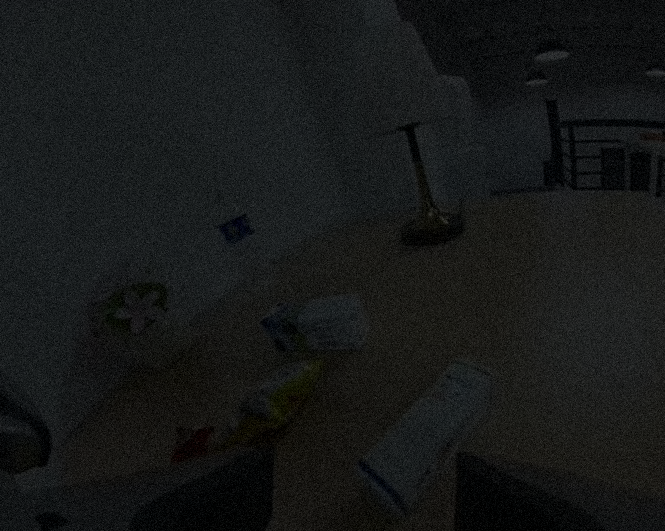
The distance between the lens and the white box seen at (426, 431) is 122 millimeters.
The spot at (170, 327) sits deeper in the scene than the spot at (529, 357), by 253 millimeters.
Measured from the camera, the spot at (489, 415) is 136 millimeters away.
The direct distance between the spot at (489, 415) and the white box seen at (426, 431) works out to 55 millimeters.
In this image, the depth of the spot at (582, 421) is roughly 99 millimeters.
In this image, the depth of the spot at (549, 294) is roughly 220 millimeters.
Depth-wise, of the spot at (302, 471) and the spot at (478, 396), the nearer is the spot at (478, 396).
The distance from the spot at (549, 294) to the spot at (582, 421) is 156 millimeters.
